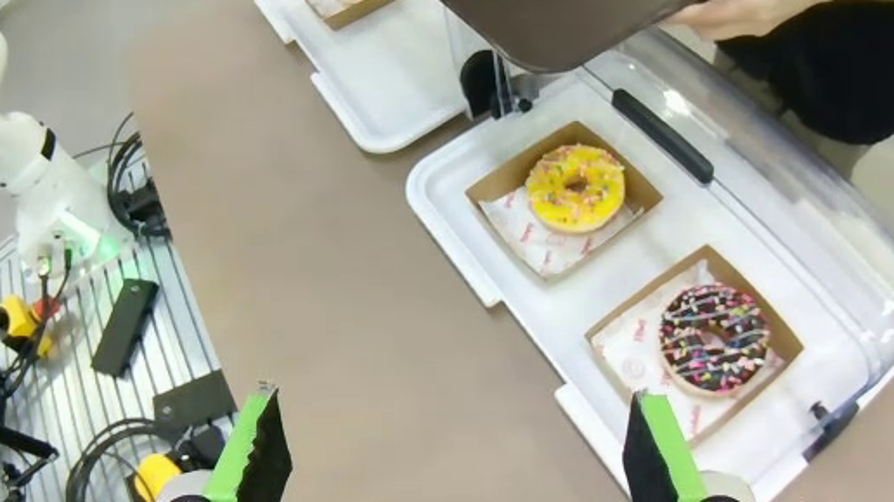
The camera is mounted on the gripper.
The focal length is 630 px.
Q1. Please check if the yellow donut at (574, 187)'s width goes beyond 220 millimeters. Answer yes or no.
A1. no

